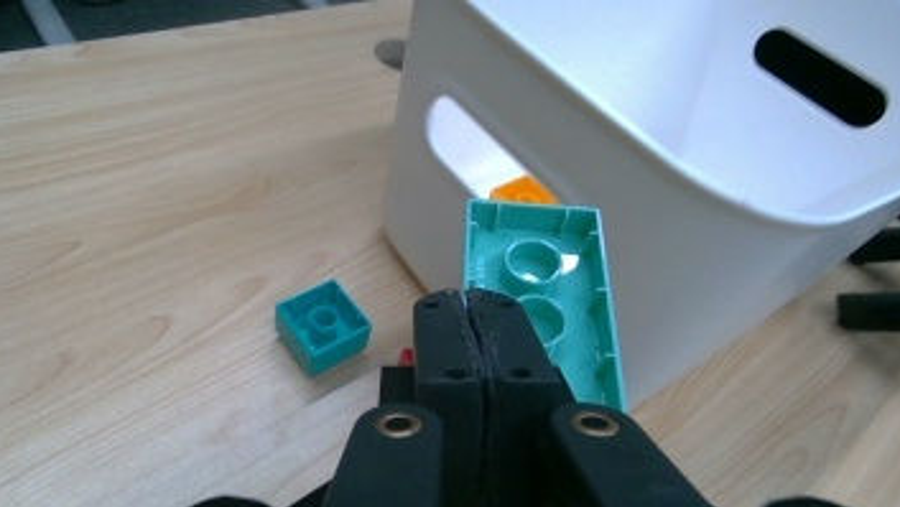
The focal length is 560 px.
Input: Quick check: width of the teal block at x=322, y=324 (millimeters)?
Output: ~35 mm.
